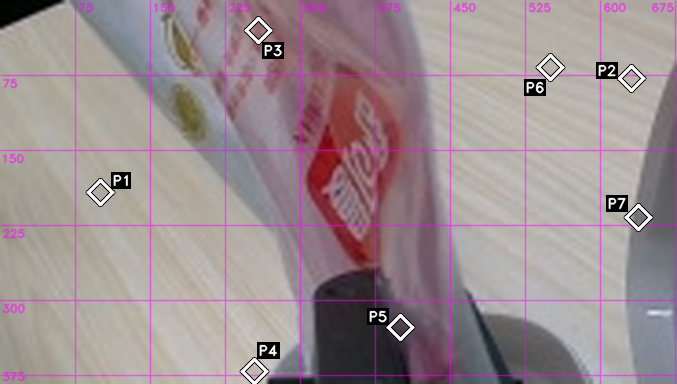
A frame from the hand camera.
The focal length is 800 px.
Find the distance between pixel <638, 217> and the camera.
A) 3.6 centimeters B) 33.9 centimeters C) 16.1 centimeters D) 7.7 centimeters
C)
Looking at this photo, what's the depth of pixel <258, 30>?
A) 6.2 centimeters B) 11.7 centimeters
B)
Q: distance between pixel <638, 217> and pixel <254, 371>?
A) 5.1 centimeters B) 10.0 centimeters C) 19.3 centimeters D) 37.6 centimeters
C)
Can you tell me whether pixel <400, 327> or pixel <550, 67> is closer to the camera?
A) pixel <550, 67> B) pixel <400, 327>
B)
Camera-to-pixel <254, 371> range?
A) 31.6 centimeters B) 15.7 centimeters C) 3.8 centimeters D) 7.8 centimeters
A)
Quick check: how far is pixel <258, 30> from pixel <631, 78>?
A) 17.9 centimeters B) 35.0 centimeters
B)
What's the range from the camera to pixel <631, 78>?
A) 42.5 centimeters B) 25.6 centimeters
A)
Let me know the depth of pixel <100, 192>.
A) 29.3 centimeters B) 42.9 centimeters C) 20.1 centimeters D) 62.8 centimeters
B)
